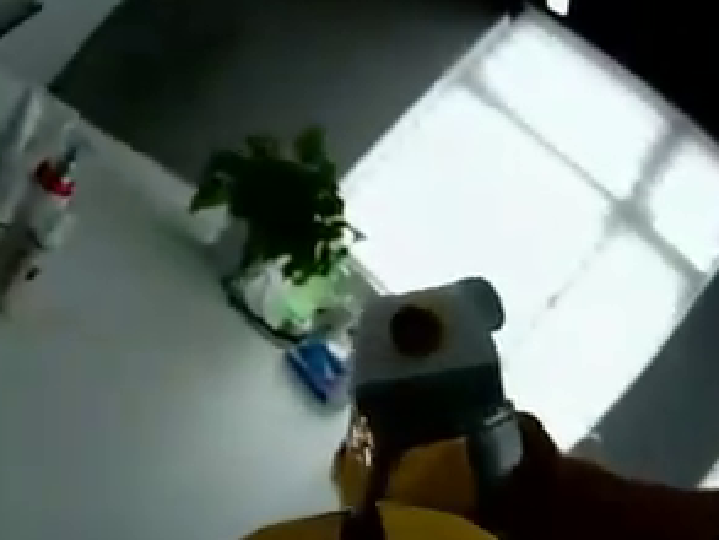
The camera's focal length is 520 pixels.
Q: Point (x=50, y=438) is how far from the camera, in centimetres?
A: 33 centimetres
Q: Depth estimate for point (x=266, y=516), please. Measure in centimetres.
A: 48 centimetres
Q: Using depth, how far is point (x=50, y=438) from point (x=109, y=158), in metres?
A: 0.96 metres
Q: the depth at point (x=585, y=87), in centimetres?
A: 257 centimetres
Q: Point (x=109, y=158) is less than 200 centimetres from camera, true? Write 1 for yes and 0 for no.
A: 1
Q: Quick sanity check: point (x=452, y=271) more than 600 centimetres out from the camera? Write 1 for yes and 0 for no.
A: 0
